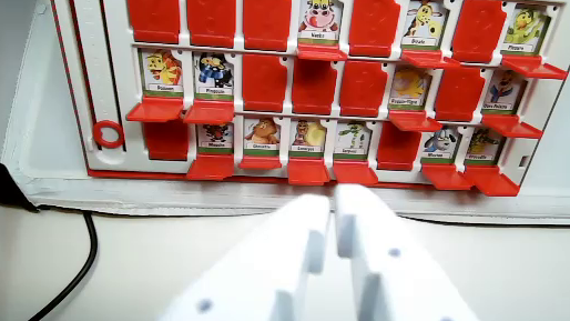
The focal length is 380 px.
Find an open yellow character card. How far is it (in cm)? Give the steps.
Location: (424, 22)
Edge pixels: (406, 22), (444, 29)
Span in pixels = sqrt((444 - 406)**2 + (29 - 22)**2) = 39 px
Actual span ~ 2.5 cm
Distance from the camera = focal length * actual span / span in pixels = 380 * 2.5 / 39 = 24.4 cm
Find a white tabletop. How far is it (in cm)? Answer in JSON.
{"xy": [556, 284], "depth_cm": 29.2}
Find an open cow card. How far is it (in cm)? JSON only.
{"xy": [318, 18], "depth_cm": 23.0}
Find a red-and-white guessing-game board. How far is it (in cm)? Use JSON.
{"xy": [95, 72], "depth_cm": 23.3}
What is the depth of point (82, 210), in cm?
27.8
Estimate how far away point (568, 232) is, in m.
0.31
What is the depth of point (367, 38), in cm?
23.0
